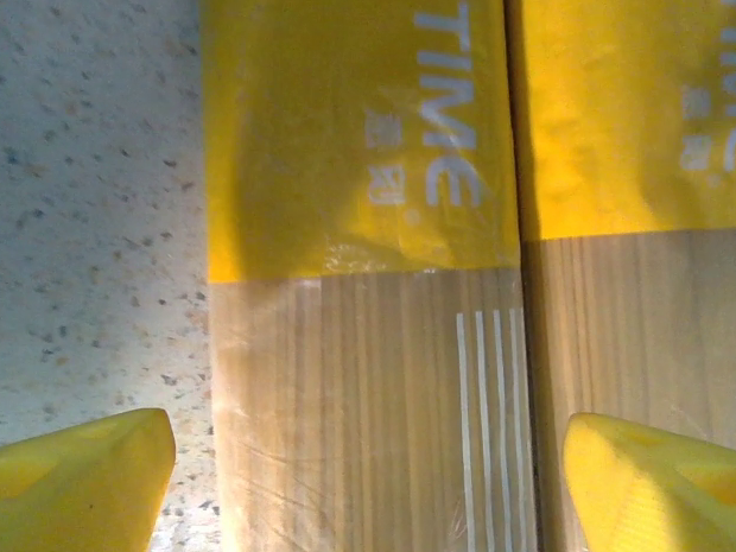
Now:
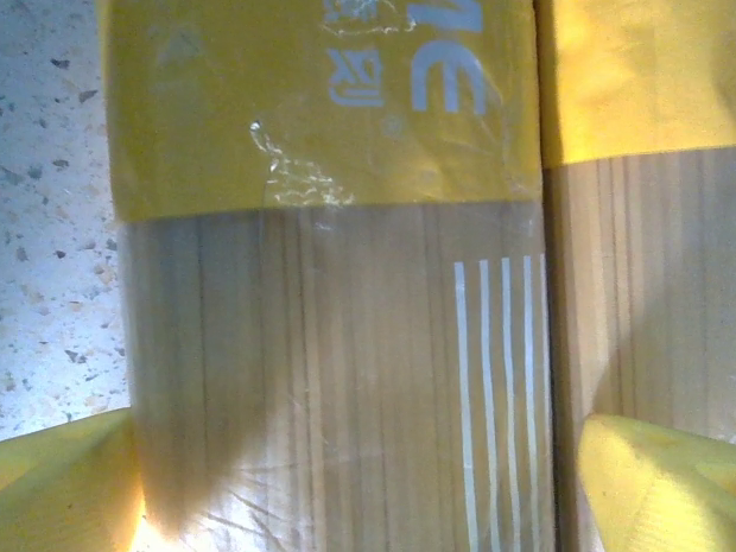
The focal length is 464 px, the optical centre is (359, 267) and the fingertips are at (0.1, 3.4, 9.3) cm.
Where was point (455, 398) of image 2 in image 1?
[457, 413]
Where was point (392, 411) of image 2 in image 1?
[413, 420]
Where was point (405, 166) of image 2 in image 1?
[422, 244]
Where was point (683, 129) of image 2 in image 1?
[618, 219]
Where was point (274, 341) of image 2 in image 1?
[325, 368]
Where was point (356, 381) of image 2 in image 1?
[386, 398]
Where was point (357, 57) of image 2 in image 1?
[388, 170]
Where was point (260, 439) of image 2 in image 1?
[315, 438]
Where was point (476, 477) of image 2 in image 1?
[473, 475]
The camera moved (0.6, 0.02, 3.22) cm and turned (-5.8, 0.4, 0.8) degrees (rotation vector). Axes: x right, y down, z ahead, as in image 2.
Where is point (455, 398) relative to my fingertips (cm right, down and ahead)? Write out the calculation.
Match in image 1: (457, 413)
Lens distortion: small
Corrected for the turn = (457, 413) rotated by (5.8, -0.4, -0.8) degrees = (453, 361)
Shift in y = 361 - 398 = -37 px
Pixels from centre = 361 - 267 = 94 px
Depth = (focal length * move down - pixels from centre * move ahead) / shift = (464 * 0.02 - 94 * 3.22) / (-37) = (9.28 - 302.68) / (-37) = -293.4 / (-37) = 7.9 cm
Right of the camera = (x - centre x) * depth / focal length = (455 - 359) * 7.9 / 464 = 1.6 cm
Down from the camera = (y - centre y) * depth / focal length = (398 - 267) * 7.9 / 464 = 2.2 cm
From the fingertips = (right, down, depth) - fingertips = (1.6, 2.2, 7.9) - (0.1, 3.4, 9.3) = (1.5, -1.2, -1.4) cm
Between the fingers? maybe
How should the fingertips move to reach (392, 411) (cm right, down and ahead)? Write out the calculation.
Match in image 1: (413, 420)
Lens distortion: small
Corrected for the turn = (413, 420) rotated by (5.8, -0.4, -0.8) degrees = (410, 369)
Shift in y = 369 - 411 = -42 px
Pixels from centre = 369 - 267 = 102 px
Depth = (focal length * move down - pixels from centre * move ahead) / shift = (464 * 0.02 - 102 * 3.22) / (-42) = (9.28 - 328.44) / (-42) = -319.16 / (-42) = 7.6 cm
Right of the camera = (x - centre x) * depth / focal length = (392 - 359) * 7.6 / 464 = 0.5 cm
Down from the camera = (y - centre y) * depth / focal length = (411 - 267) * 7.6 / 464 = 2.4 cm
From the fingertips = (right, down, depth) - fingertips = (0.5, 2.4, 7.6) - (0.1, 3.4, 9.3) = (0.4, -1.0, -1.7) cm
Between the fingers? maybe
